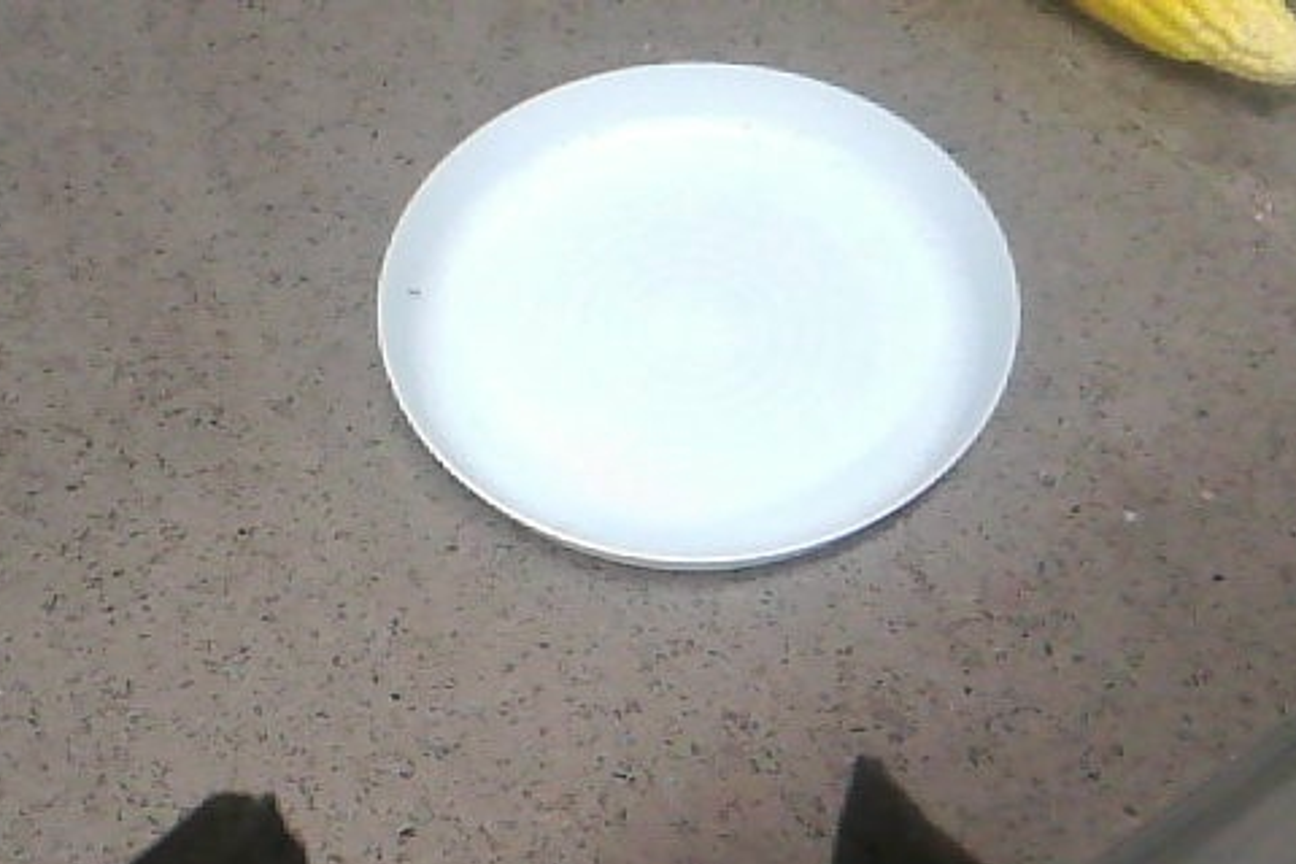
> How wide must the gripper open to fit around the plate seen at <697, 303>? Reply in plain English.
Side to side, the width of the plate seen at <697, 303> is about 182 mm.
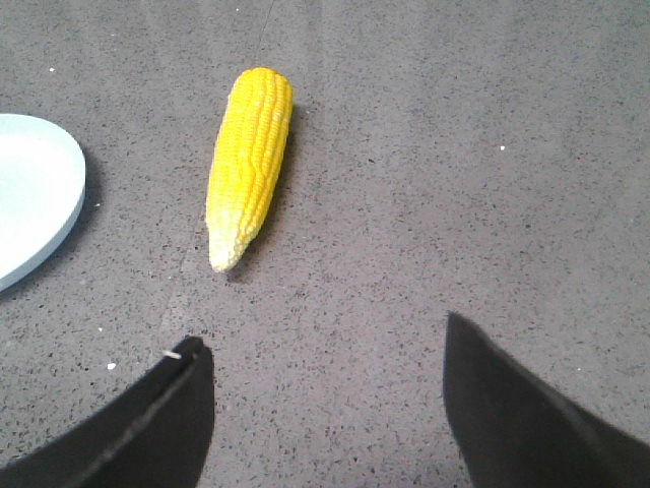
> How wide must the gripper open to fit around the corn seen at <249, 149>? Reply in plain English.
Side to side, the width of the corn seen at <249, 149> is about 45 mm.
